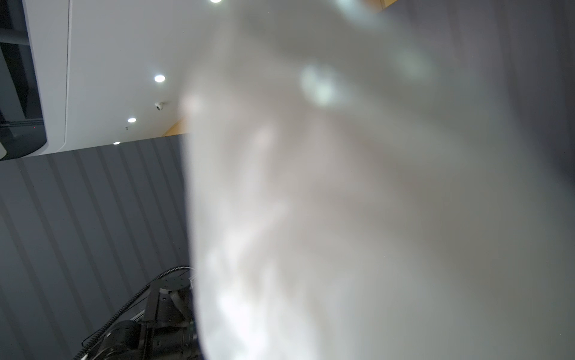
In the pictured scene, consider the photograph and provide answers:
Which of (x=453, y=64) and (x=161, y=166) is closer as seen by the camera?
(x=453, y=64)

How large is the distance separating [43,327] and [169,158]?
56.9cm

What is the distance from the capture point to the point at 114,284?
655mm

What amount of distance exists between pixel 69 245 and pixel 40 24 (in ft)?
5.84

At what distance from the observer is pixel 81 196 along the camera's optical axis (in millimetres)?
631

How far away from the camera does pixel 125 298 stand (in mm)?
668

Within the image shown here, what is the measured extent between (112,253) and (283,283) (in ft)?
2.41

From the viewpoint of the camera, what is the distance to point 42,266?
0.55m

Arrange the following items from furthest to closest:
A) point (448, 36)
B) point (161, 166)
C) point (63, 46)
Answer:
point (63, 46) > point (161, 166) > point (448, 36)

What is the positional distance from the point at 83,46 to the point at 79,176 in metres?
1.77

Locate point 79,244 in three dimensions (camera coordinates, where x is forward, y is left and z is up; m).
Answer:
(0.611, 0.599, -0.198)

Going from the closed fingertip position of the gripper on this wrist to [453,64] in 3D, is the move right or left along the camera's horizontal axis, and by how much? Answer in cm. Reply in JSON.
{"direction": "right", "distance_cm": 34.5}

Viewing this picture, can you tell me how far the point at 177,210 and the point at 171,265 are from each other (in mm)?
197

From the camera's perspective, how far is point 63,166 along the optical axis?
0.61 meters

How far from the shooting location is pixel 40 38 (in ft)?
4.88

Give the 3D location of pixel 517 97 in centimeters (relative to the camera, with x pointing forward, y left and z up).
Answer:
(35.3, -42.0, 12.8)

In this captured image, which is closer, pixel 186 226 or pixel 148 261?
pixel 148 261

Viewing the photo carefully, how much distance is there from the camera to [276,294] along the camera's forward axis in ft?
0.28

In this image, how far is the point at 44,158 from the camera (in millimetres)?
585

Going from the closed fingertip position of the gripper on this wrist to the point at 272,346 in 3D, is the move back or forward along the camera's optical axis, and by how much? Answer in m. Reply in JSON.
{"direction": "back", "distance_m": 0.028}

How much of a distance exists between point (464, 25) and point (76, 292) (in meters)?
1.12

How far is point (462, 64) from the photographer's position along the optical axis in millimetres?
385

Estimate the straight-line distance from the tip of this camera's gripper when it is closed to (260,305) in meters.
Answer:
0.15

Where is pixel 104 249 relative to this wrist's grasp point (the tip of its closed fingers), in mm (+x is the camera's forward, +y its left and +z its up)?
(556, 555, -173)

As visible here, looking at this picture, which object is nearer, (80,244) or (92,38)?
(80,244)

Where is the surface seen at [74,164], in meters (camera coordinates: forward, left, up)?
(0.629, 0.632, 0.031)

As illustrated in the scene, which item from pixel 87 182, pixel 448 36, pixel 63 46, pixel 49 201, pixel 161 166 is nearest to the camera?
pixel 448 36
